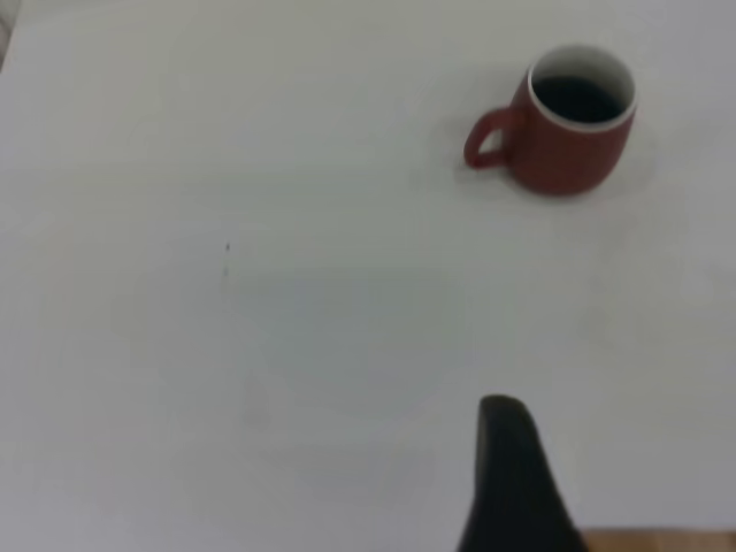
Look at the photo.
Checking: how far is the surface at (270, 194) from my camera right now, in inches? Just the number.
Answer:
22.6
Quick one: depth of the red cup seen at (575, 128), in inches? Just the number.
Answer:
19.2
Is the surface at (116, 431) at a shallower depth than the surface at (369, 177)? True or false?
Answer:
True
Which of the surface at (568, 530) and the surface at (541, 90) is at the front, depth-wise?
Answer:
surface at (568, 530)
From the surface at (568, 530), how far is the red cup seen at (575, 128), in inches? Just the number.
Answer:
17.4
